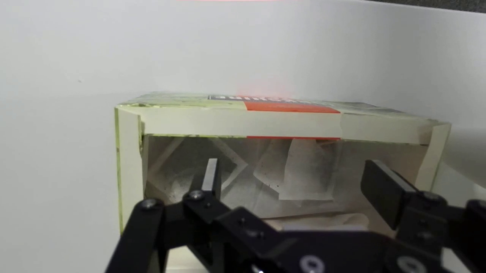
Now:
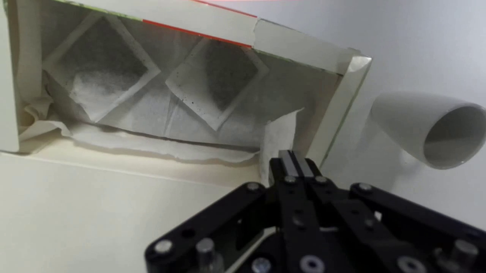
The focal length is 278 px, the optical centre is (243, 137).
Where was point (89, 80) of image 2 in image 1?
[186, 184]
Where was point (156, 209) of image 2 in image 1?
out of view
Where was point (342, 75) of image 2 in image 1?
[426, 145]
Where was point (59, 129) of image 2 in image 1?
hidden
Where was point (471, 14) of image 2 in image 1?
out of view
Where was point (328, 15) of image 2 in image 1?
[375, 76]
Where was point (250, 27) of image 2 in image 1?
[335, 122]
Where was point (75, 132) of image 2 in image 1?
hidden
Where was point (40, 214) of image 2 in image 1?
out of view
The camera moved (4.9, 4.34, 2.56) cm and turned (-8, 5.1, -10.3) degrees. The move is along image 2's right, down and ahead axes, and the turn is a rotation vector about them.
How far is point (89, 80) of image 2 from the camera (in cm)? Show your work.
Same point in image 1: (186, 184)
Lens distortion: small
With the camera's turn undone = (186, 184) rotated by (8, -5.1, 10.3) degrees = (156, 132)
Disparity in x = 156 - 89 = 67 px
Pixels from centre = 156 - 243 = -87 px
Depth = (focal length · move right - pixels from centre · move ahead) / disparity = (278 · 4.9 - (-87) · 2.56) / 67 = (1362.2 - (-222.72)) / 67 = 1584.92 / 67 = 23.7 cm
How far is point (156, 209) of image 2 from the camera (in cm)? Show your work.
Same point in image 1: out of view, so can't triangulate
Depth by eye ≈ 22.9 cm
